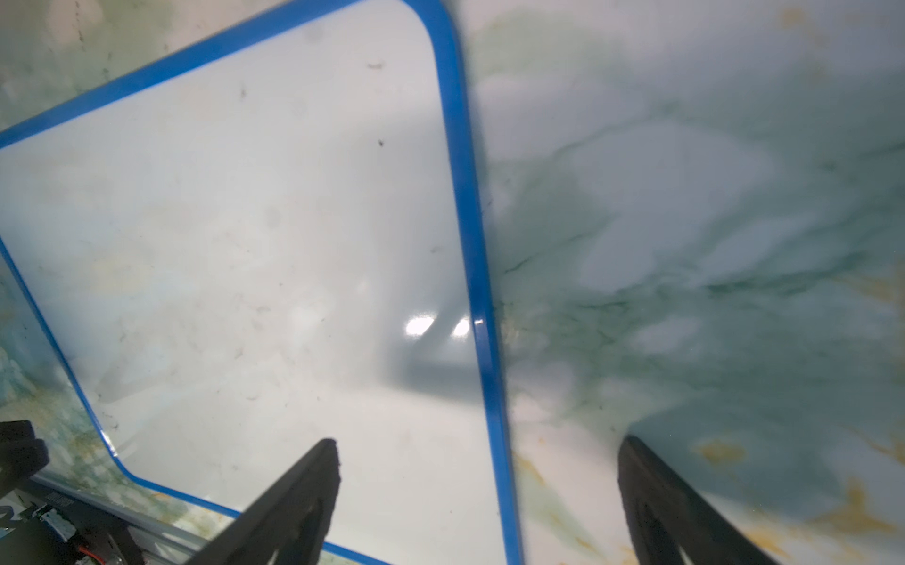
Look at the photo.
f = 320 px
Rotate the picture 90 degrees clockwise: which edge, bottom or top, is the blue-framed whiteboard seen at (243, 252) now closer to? Top.
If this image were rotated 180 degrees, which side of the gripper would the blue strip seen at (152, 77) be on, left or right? Right.
